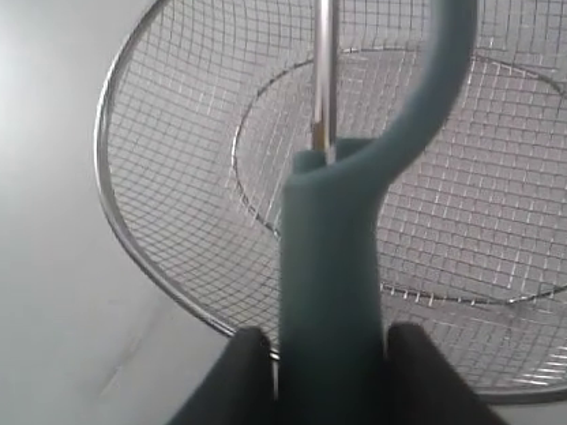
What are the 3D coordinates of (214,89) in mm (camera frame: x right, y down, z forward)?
(-41, -74, 405)

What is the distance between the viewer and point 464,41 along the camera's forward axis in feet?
0.365

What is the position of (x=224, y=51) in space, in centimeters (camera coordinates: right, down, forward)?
(-3.6, -9.7, 40.7)

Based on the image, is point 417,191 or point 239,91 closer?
point 417,191

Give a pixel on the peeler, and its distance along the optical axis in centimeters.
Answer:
(329, 281), 10.5 centimeters

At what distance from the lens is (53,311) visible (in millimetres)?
425

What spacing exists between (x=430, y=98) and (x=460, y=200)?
8.92 inches

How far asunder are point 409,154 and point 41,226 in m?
0.384

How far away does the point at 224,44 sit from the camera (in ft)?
1.336

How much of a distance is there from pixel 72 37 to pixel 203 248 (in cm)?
20.4

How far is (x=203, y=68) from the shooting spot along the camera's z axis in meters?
0.408

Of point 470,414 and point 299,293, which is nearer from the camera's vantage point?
point 470,414

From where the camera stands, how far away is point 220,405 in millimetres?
88

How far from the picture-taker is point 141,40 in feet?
1.293

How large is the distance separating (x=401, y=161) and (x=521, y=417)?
0.226 meters

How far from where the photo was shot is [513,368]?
29.9 cm

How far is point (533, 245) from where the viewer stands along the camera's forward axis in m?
0.309

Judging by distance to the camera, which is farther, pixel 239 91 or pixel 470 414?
pixel 239 91
